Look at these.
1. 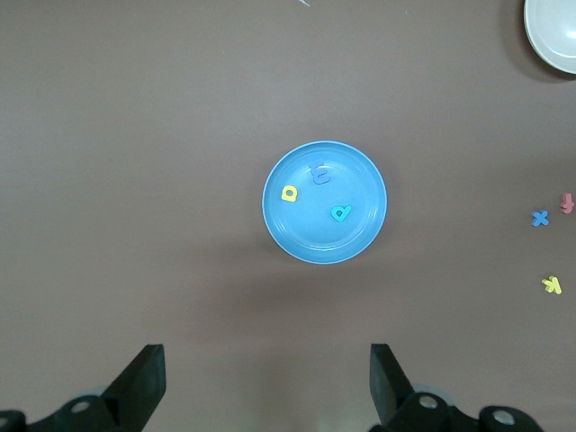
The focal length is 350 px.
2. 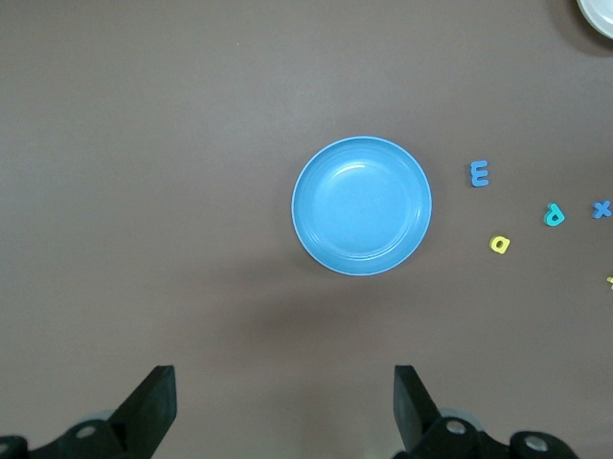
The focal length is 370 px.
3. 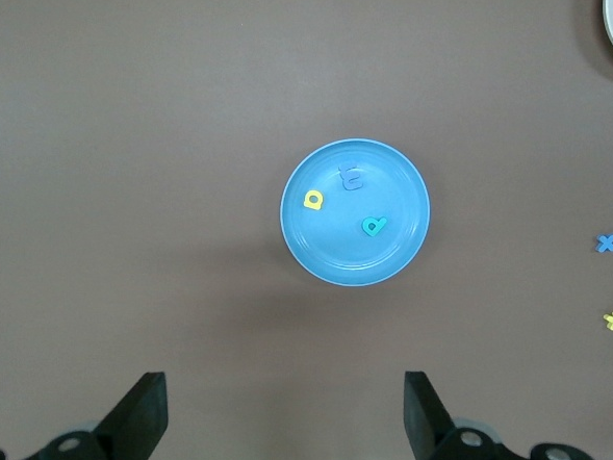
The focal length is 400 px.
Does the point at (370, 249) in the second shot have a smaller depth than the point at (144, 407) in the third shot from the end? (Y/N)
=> N.
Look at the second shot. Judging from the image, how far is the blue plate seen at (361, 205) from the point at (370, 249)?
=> Approx. 6.7 cm.
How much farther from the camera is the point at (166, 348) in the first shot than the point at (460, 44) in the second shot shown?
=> 11.4 cm.
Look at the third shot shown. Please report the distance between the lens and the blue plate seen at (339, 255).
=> Approx. 55.9 cm.
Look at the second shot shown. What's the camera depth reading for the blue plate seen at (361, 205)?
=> Approx. 54.0 cm.
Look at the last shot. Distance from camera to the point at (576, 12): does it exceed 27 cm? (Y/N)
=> Y.
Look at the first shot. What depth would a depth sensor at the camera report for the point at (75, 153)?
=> Approx. 56.4 cm.
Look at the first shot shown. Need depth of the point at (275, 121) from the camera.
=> Approx. 55.5 cm.
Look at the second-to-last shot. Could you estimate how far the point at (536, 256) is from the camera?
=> Approx. 56.5 cm.
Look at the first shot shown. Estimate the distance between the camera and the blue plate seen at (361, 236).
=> Approx. 57.2 cm.
